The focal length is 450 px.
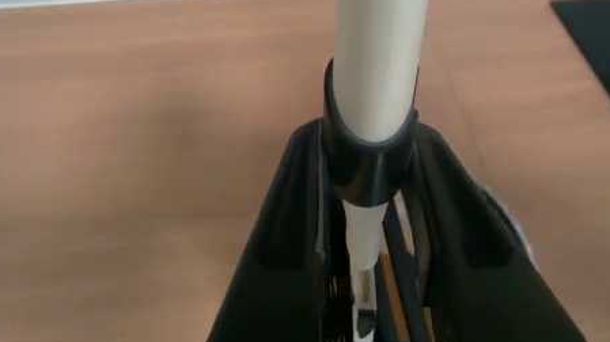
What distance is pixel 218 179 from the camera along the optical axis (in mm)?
437

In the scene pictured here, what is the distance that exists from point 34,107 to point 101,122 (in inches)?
2.95

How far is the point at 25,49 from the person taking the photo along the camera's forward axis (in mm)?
512

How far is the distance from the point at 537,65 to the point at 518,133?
0.383 ft

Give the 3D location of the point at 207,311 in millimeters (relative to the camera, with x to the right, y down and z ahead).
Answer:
(-81, 117, 377)

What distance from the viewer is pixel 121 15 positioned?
544 mm

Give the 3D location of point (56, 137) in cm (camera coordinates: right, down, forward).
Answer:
(-25.0, -3.4, 45.6)

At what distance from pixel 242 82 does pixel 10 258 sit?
0.28m

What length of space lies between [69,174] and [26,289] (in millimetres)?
110

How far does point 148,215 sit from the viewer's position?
1.369 feet

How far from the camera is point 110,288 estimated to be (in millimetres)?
385

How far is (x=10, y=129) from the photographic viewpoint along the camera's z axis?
460 millimetres

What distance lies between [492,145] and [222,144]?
28.9 cm

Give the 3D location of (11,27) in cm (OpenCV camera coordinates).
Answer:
(-34.5, -17.0, 52.8)

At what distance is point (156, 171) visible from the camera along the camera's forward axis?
43.9 centimetres

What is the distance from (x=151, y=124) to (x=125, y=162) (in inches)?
1.93

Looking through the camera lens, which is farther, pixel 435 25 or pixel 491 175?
pixel 435 25

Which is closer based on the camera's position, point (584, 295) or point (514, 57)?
point (584, 295)

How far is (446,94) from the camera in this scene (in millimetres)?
497

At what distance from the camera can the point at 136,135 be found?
18.10 inches

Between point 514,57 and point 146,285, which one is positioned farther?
point 514,57
